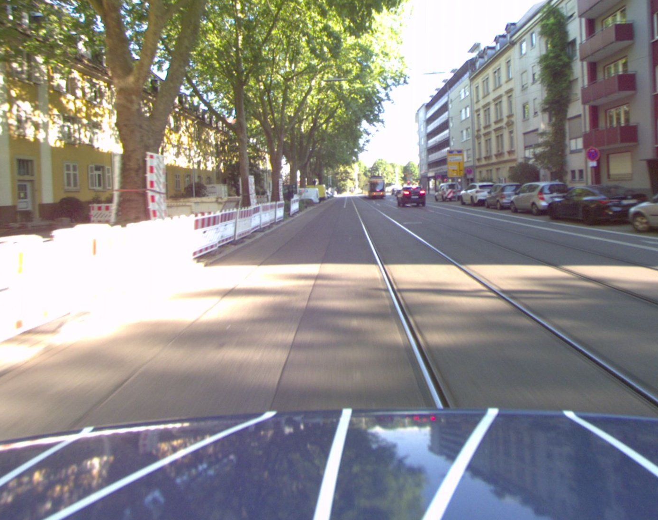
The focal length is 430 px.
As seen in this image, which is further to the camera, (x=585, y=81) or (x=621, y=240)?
(x=585, y=81)

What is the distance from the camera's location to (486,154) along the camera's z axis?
46773 millimetres

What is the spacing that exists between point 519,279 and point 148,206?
365 inches

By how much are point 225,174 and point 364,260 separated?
5401 centimetres

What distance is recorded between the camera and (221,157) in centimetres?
5789

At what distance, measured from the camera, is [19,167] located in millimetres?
23605

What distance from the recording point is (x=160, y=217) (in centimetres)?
1229

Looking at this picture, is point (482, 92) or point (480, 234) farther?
point (482, 92)

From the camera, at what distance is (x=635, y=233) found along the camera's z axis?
12.4 m

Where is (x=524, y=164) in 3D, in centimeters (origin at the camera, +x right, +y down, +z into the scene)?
(1742, -847, 3666)

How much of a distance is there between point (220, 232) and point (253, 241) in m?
3.29

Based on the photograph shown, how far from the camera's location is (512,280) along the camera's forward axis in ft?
24.6

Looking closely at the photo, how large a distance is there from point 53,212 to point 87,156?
17.0 feet

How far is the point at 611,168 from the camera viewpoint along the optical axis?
2509 cm

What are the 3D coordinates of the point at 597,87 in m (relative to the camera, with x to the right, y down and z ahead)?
(15.92, -10.09, 23.53)

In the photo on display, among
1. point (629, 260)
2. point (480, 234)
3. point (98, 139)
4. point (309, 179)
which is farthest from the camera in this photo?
point (309, 179)

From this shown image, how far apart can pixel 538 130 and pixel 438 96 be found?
139ft

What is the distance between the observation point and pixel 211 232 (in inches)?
445

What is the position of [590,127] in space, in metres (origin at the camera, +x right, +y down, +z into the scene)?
(16.82, -8.41, 25.97)

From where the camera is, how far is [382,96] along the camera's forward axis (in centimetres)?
4507

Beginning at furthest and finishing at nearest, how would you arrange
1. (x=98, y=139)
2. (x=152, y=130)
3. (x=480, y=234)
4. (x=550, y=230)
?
(x=98, y=139) → (x=550, y=230) → (x=480, y=234) → (x=152, y=130)

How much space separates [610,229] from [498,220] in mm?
5471

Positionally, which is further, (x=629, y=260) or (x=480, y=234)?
(x=480, y=234)
